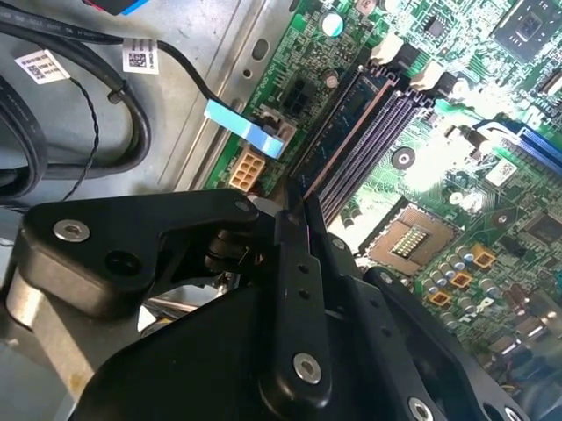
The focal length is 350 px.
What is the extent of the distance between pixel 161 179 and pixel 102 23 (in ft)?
0.25

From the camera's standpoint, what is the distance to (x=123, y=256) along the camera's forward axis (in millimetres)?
72

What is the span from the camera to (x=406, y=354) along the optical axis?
0.08 metres

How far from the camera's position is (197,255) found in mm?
103

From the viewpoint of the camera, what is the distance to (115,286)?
6.4 cm

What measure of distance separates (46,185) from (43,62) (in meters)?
0.07

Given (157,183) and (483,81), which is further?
(157,183)

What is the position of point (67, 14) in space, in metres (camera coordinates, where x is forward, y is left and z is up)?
(0.140, 0.087, 0.080)

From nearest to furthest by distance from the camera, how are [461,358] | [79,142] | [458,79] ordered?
[461,358] → [458,79] → [79,142]

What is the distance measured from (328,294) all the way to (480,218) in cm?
13.9

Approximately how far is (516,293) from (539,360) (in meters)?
0.04

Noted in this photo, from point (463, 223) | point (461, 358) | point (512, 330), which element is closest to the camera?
point (461, 358)

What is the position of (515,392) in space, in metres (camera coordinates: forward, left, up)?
(0.207, -0.142, -0.110)

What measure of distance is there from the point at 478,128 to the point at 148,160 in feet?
0.53

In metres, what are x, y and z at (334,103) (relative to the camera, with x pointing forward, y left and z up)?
(0.149, -0.023, 0.046)

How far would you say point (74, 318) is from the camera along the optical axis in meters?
0.06

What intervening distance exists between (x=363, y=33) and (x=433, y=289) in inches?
6.02

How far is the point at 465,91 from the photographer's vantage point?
15.5cm

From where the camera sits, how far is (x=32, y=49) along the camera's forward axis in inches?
5.76

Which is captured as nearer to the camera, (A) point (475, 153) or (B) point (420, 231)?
(A) point (475, 153)

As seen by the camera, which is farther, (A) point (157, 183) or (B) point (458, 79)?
(A) point (157, 183)

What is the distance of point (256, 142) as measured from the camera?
5.62 inches

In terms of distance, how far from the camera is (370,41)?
0.469 ft
